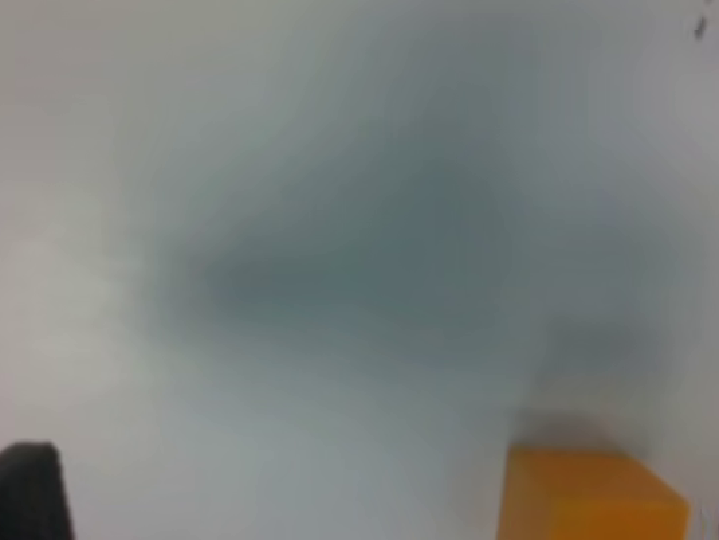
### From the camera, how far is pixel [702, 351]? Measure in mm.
267 mm

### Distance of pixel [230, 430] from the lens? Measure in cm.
25 cm

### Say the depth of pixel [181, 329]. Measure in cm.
24 cm

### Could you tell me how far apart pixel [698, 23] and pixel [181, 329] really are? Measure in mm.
185 mm

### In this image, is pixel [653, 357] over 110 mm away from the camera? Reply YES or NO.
YES

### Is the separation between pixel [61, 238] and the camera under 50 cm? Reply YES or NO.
YES

